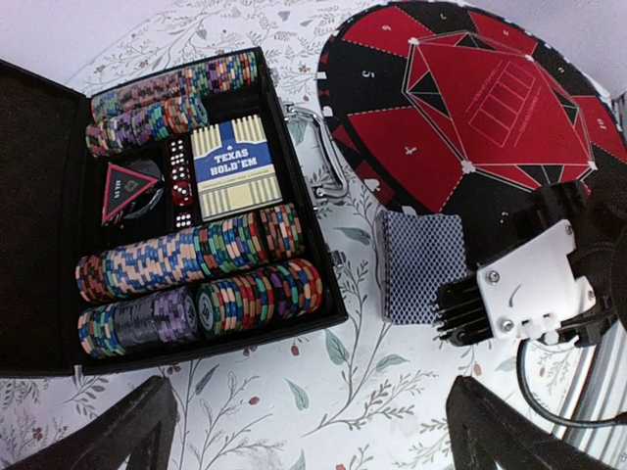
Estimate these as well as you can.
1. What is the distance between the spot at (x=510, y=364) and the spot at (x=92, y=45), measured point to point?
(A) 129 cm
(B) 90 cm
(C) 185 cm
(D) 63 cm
(D)
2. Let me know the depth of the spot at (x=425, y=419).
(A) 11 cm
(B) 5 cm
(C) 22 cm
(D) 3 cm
(C)
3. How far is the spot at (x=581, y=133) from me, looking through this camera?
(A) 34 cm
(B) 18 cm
(A)
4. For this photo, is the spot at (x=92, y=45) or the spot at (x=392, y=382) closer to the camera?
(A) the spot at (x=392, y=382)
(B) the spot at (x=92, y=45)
(A)
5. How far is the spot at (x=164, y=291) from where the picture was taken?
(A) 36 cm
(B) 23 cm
(B)
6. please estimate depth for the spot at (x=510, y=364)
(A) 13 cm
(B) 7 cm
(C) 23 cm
(C)
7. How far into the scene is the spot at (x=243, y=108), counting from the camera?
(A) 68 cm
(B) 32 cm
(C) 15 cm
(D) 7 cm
(B)
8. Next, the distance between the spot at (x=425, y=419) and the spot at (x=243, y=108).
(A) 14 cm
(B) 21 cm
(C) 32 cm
(C)
